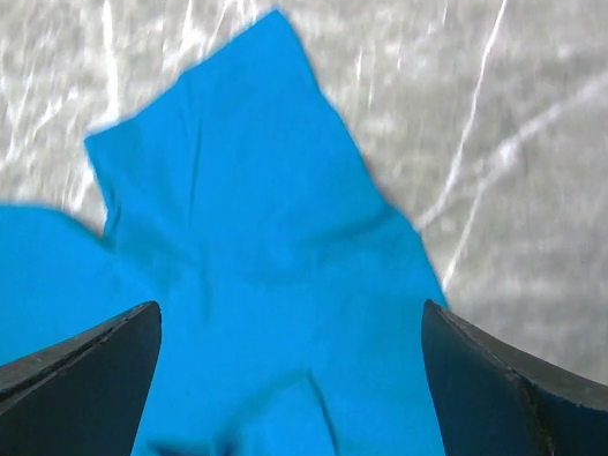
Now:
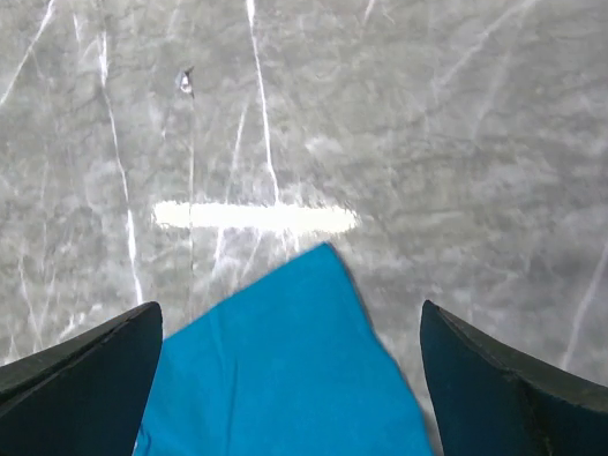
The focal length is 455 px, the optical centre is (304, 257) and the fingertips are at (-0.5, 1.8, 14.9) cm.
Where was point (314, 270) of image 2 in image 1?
[271, 42]
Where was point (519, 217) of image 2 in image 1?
out of view
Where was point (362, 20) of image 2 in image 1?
out of view
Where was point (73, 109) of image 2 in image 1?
out of view
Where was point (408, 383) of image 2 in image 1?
[351, 133]
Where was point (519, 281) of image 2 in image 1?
[437, 33]
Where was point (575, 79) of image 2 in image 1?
out of view
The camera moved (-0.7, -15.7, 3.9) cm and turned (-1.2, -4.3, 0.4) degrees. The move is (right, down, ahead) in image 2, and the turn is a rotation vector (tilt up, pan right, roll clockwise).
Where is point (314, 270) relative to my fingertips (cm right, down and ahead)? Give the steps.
Match in image 1: (271, 42)
Lens distortion: small
With the camera's turn undone = (271, 42) rotated by (1.2, 4.3, -0.4) degrees = (304, 31)
Parallax in y = 31 - 270 = -239 px
Pixels from centre = 31 - 257 = -226 px
Depth = (focal length × move down - pixels from centre × move ahead) / parallax = (455 × (-15.7) - (-226) × 3.9) / (-239) = (-7143.5 - (-881.4)) / (-239) = -6262.1 / (-239) = 26.2 cm
Right of the camera = (x - centre x) × depth / focal length = (314 - 304) × 26.2 / 455 = 0.6 cm
Down from the camera = (y - centre y) × depth / focal length = (270 - 257) × 26.2 / 455 = 0.7 cm
Offset = (right, down, depth) - fingertips = (0.6, 0.7, 26.2) - (-0.5, 1.8, 14.9) = (1.1, -1.1, 11.3) cm
If I closed now, would that point be between the fingertips? no
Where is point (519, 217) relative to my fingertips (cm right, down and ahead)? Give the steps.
Match in image 1: out of view, so can't triangulate
Estimated depth ≈ 22.7 cm
Right of the camera = (x - centre x) × depth / focal length = (519 - 304) × 22.7 / 455 = 10.7 cm
Down from the camera = (y - centre y) × depth / focal length = (217 - 257) × 22.7 / 455 = -2.0 cm
Offset = (right, down, depth) - fingertips = (10.7, -2.0, 22.7) - (-0.5, 1.8, 14.9) = (11.2, -3.8, 7.8) cm
If I closed now, would that point be between the fingertips? no
